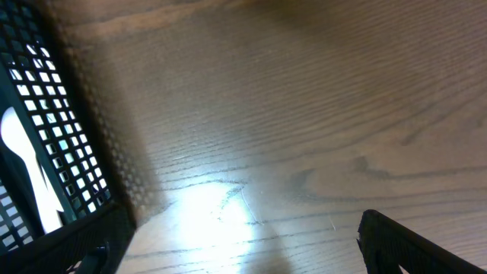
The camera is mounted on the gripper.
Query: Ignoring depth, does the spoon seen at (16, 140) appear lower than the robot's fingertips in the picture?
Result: No.
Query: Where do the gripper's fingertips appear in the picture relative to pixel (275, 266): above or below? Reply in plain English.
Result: The gripper's fingertips appear above pixel (275, 266) in the picture.
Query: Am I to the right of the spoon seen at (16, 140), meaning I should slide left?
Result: Yes
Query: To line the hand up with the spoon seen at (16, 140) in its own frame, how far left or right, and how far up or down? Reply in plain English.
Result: It's 9.3 in left and 1.6 in down in the gripper's frame.
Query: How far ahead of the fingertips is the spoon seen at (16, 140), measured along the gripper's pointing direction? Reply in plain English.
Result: 6.2 in or so.
